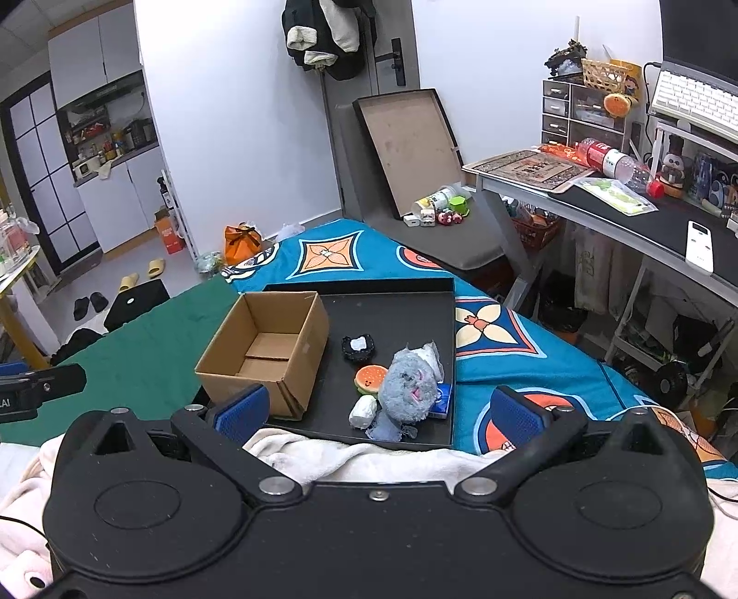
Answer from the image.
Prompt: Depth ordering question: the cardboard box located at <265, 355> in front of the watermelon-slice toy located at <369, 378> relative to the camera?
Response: no

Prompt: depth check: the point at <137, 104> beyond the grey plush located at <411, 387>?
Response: yes

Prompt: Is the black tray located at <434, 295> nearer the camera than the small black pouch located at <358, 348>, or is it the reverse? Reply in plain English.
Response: the small black pouch

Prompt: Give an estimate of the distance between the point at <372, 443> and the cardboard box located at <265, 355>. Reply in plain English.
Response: ~0.256 m

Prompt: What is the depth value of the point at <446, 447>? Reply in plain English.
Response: Its depth is about 0.383 m.

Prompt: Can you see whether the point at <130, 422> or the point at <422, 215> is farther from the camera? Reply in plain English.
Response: It's the point at <422, 215>.

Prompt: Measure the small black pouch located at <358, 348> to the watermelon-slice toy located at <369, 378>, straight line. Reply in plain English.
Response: Around 0.073 m.

